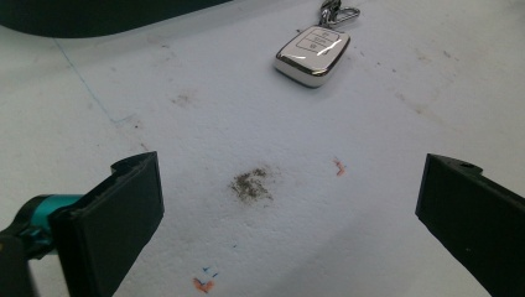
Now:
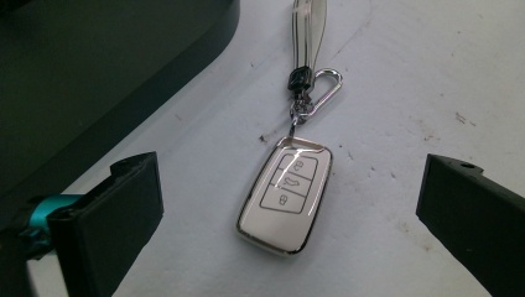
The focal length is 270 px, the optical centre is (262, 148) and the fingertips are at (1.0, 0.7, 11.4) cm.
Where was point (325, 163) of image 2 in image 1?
[344, 41]
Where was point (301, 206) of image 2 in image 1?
[326, 51]
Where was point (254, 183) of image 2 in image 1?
[292, 39]
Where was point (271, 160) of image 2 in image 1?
[306, 32]
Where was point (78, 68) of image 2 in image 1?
out of view
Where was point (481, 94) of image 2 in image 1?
[463, 46]
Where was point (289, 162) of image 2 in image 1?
[319, 32]
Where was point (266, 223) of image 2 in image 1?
[300, 54]
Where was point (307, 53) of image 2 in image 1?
out of view
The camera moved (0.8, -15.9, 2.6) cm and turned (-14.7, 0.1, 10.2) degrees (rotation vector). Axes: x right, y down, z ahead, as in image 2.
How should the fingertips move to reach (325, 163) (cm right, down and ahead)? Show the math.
Same point in image 1: (344, 41)
Lens distortion: small
Corrected for the turn = (344, 41) rotated by (14.7, -0.1, -10.2) degrees = (326, -66)
Disparity in y = -66 - 163 = -229 px
Pixels from centre = -66 - 148 = -214 px
Depth = (focal length * move down - pixels from centre * move ahead) / disparity = (270 * (-15.9) - (-214) * 2.6) / (-229) = (-4293 - (-556.4)) / (-229) = -3736.6 / (-229) = 16.3 cm
Right of the camera = (x - centre x) * depth / focal length = (325 - 262) * 16.3 / 270 = 3.8 cm
Down from the camera = (y - centre y) * depth / focal length = (163 - 148) * 16.3 / 270 = 0.9 cm
Offset = (right, down, depth) - fingertips = (3.8, 0.9, 16.3) - (1.0, 0.7, 11.4) = (2.8, 0.2, 4.9) cm
Between the fingers? no
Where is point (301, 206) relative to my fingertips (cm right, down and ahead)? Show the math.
Same point in image 1: (326, 51)
Lens distortion: small
Corrected for the turn = (326, 51) rotated by (14.7, -0.1, -10.2) degrees = (307, -49)
Disparity in y = -49 - 206 = -255 px
Pixels from centre = -49 - 148 = -197 px
Depth = (focal length * move down - pixels from centre * move ahead) / disparity = (270 * (-15.9) - (-197) * 2.6) / (-255) = (-4293 - (-512.2)) / (-255) = -3780.8 / (-255) = 14.8 cm
Right of the camera = (x - centre x) * depth / focal length = (301 - 262) * 14.8 / 270 = 2.1 cm
Down from the camera = (y - centre y) * depth / focal length = (206 - 148) * 14.8 / 270 = 3.2 cm
Offset = (right, down, depth) - fingertips = (2.1, 3.2, 14.8) - (1.0, 0.7, 11.4) = (1.1, 2.5, 3.4) cm
Between the fingers? no
